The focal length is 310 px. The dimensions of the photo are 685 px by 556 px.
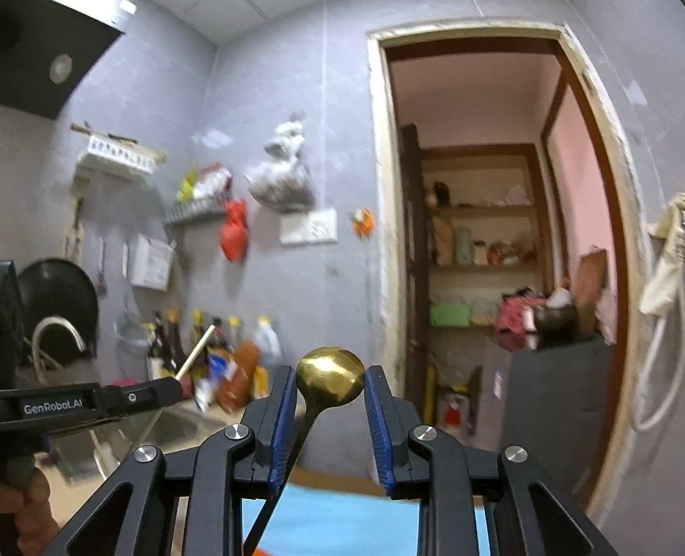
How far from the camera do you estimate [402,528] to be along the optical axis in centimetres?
27.8

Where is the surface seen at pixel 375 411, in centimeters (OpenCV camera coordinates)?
(1.2, 4.4, 9.5)

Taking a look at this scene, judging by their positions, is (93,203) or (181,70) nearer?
(93,203)

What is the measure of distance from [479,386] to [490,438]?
0.461m

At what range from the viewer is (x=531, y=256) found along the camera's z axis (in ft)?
5.747

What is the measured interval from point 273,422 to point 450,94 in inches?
85.15

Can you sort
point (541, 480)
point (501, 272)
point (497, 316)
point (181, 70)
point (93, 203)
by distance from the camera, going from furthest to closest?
point (501, 272), point (497, 316), point (181, 70), point (93, 203), point (541, 480)

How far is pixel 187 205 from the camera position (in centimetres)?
89.8

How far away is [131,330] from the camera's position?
80.4 cm

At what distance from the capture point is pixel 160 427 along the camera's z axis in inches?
26.30

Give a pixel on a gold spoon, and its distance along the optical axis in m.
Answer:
[331,368], 0.118 m

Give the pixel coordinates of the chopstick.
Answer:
[197, 350]

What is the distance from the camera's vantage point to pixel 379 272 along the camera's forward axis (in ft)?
2.548

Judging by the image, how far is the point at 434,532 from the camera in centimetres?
4.5

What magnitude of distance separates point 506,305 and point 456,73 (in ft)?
4.651

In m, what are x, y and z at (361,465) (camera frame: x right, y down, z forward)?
(0.059, 0.521, 0.740)

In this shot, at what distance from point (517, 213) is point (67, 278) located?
92.26 inches

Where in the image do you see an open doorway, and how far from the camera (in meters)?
(493, 261), 1.839 meters

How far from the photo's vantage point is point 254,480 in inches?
2.50

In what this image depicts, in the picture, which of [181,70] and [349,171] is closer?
[349,171]
